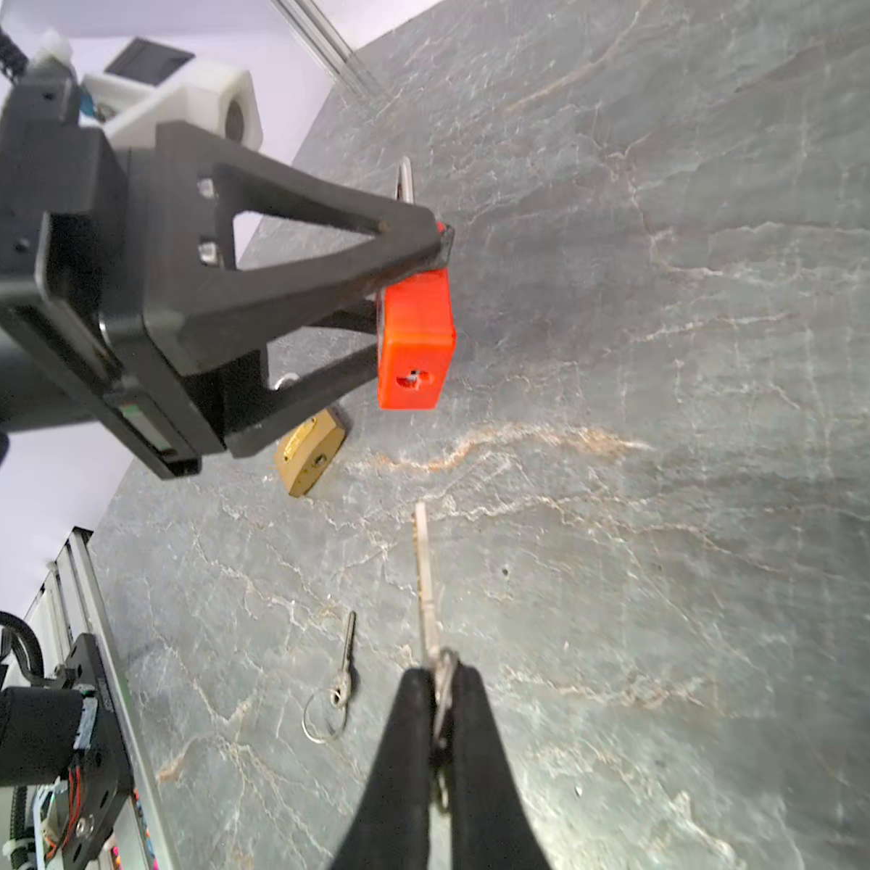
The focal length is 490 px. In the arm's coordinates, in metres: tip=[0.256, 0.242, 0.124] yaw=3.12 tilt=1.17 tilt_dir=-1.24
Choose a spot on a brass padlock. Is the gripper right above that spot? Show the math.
Brass padlock: at (309, 445)
Where the gripper would land: (634, 720)
Error right in the picture ≈ -0.177 m
Error up in the picture ≈ 0.158 m
Picture right, in the arm's axes = (cos(yaw), sin(yaw)) = (cos(3.12), sin(3.12)) = (-1.000, 0.022)
Picture up, in the arm's axes = (-sin(yaw), cos(yaw)) = (-0.022, -1.000)
Move = error right × picture right + error up × picture up = -0.177 × (-1.000, 0.022) + 0.158 × (-0.022, -1.000) = (0.174, -0.162) m
Target = tip + move = (0.256, 0.242) + (0.174, -0.162) = (0.430, 0.080) m
Length of the move = √(0.174² + (-0.162)²) = 0.238 m
Lined up (within 0.02 m)? 0.238 ≥ 0.02, so no
